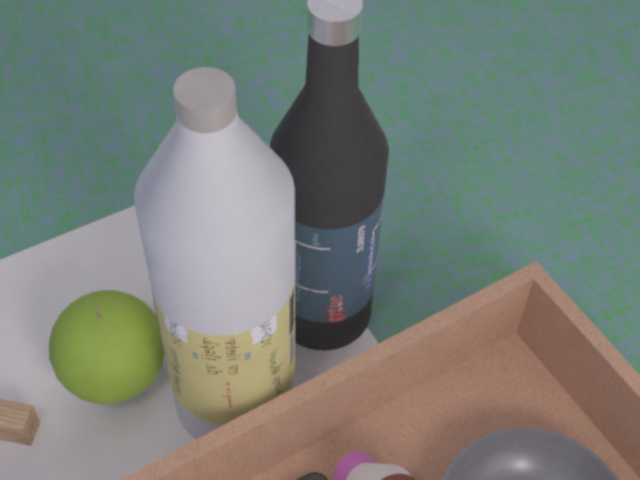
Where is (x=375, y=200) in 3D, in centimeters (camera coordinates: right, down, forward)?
(3.6, -2.5, 63.7)

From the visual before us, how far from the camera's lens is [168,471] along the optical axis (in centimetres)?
61.4

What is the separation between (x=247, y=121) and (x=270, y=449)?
1.124 ft

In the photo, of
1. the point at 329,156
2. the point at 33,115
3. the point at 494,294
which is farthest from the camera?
the point at 33,115

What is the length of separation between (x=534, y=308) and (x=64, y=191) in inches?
15.98

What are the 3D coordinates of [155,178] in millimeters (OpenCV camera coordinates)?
(-86, -32, 519)

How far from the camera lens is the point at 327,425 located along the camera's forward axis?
69.5cm

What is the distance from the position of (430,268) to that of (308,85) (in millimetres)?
273

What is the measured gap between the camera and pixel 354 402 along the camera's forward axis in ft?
2.269

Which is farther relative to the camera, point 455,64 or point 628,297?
point 455,64

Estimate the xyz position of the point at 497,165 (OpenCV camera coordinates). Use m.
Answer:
(0.157, -0.066, 0.877)

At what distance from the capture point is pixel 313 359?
751 mm

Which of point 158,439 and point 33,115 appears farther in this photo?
point 33,115

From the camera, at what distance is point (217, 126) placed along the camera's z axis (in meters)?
0.485

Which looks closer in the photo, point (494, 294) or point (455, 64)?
point (494, 294)

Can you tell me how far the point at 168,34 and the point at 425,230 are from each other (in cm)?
33.8

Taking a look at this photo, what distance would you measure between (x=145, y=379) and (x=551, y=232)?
36.1 centimetres

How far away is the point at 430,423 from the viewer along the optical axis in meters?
0.717

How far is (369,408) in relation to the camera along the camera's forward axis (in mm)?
714

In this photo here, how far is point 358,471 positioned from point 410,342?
3.66 inches

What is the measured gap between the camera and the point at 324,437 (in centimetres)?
70.7

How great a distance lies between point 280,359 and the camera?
63.7 cm

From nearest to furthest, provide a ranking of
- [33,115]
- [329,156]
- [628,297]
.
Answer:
[329,156] < [628,297] < [33,115]
